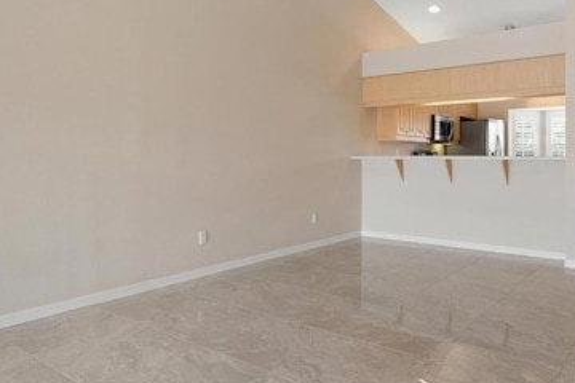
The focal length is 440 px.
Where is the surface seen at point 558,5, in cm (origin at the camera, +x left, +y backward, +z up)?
(-377, -552, 259)

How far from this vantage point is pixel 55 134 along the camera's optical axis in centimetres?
359

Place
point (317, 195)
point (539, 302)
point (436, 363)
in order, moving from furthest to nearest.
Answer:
point (317, 195) > point (539, 302) > point (436, 363)

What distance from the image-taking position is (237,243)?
16.0ft

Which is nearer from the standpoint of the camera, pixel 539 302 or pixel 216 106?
pixel 539 302

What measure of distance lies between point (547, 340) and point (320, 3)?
15.3 ft

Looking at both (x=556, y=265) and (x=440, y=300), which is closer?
(x=440, y=300)

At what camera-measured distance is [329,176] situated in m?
5.84

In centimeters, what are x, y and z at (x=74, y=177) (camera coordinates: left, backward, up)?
(164, -371, 12)

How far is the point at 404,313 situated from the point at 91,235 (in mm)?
2572

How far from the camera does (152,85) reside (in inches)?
161

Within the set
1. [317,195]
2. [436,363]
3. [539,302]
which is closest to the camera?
[436,363]

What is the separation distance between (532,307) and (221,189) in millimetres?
3075

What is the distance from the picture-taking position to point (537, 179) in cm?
476

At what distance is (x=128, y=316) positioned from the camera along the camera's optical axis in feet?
11.5

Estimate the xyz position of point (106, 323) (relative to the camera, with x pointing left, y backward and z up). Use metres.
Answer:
(1.26, -3.41, -0.92)

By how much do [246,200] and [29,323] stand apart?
2.16 meters

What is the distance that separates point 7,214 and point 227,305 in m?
1.69

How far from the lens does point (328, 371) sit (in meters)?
2.45

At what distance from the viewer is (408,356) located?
2.54 m

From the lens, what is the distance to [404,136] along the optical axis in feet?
21.8

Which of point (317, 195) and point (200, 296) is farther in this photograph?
point (317, 195)

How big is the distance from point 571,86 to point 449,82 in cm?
152
